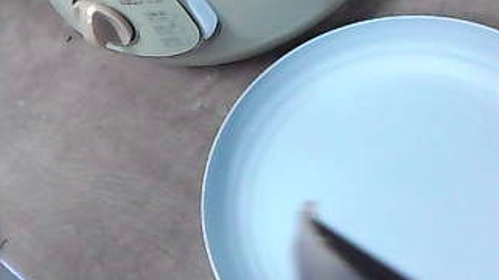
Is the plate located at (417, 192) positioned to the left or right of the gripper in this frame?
right
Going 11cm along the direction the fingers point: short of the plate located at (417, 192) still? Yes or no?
yes
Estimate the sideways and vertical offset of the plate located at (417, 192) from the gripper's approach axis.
14.1cm right, 10.7cm down
